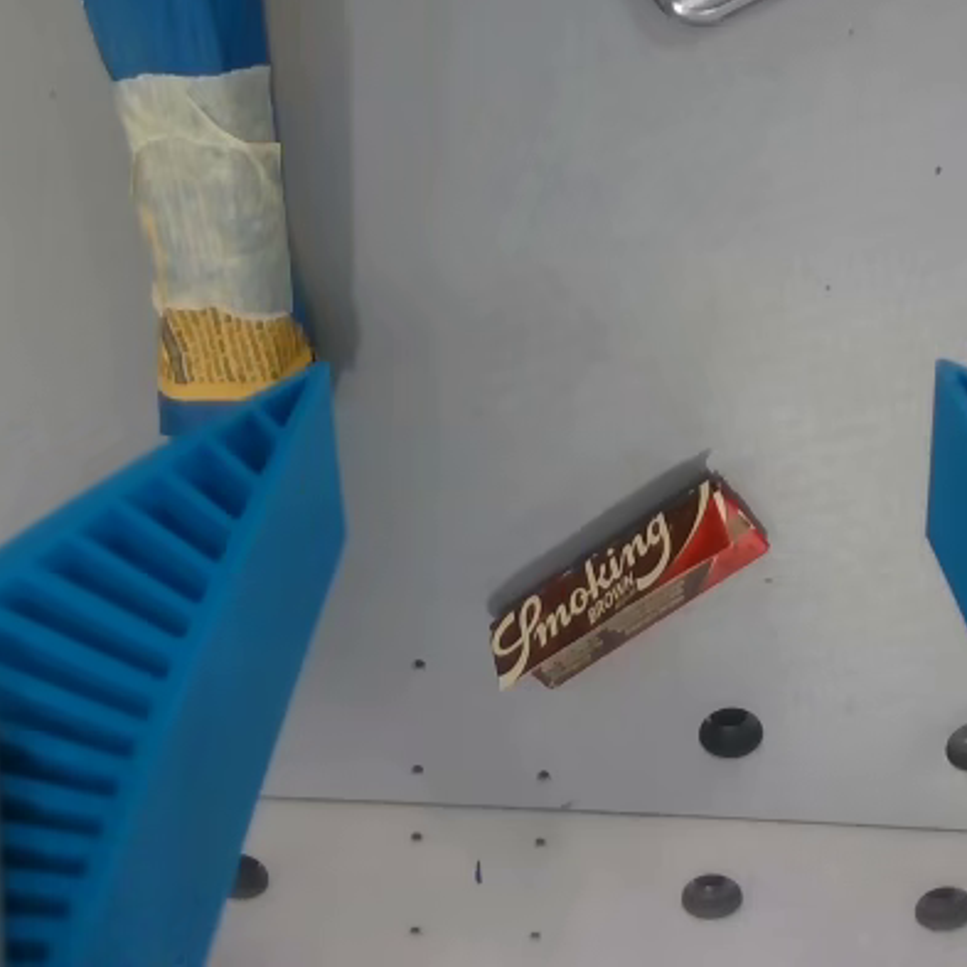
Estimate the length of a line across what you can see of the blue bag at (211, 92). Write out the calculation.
Physical size ≈ 3.3 cm
Endpoints: (118, 111), (273, 81)
Size in the image = √((273 - 118)² + (111 - 81)²) = 158 px
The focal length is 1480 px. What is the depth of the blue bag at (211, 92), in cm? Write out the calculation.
Distance from the camera = focal length × physical size / size in the image = 1480 × 3.3 / 158 = 30.9 cm
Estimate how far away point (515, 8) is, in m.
0.334
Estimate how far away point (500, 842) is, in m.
0.437
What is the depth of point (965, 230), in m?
0.358
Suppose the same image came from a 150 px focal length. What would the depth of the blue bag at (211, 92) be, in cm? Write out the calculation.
Distance from the camera = focal length × physical size / size in the image = 150 × 3.3 / 158 = 3.1 cm
